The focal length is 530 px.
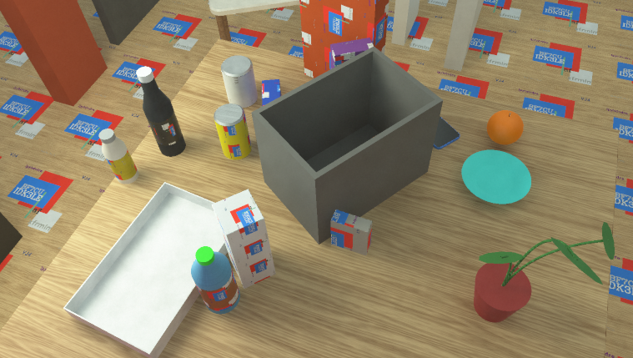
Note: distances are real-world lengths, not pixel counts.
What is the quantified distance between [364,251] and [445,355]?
24.0 centimetres

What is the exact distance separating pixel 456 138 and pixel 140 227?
2.372ft

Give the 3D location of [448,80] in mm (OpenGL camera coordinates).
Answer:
(591, 442, -2395)

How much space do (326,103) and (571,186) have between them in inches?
21.76

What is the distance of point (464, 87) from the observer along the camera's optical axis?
7.761 ft

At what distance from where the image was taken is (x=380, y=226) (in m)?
1.095

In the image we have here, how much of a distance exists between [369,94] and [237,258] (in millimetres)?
489

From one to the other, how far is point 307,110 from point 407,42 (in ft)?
5.355

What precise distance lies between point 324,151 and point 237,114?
0.712ft

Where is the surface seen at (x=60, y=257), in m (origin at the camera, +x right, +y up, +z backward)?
(-0.519, -0.159, -1.078)

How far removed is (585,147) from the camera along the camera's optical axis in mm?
1202

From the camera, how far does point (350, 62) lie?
1.072 m

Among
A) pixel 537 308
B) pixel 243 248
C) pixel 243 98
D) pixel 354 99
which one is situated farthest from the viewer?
pixel 243 98

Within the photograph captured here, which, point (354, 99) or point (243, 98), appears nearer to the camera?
point (354, 99)

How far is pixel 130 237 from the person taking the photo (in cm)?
108.6

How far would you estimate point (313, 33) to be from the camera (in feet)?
4.105

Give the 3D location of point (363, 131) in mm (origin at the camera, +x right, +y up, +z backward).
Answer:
(109, 111, -1250)

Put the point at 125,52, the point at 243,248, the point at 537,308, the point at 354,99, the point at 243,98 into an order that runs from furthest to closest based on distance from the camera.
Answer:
the point at 125,52, the point at 243,98, the point at 354,99, the point at 537,308, the point at 243,248

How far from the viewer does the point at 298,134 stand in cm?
112.0

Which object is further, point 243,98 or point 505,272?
point 243,98

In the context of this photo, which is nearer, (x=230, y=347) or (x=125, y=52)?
(x=230, y=347)

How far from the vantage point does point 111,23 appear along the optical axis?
2.525 meters

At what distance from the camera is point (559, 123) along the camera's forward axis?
4.094 feet
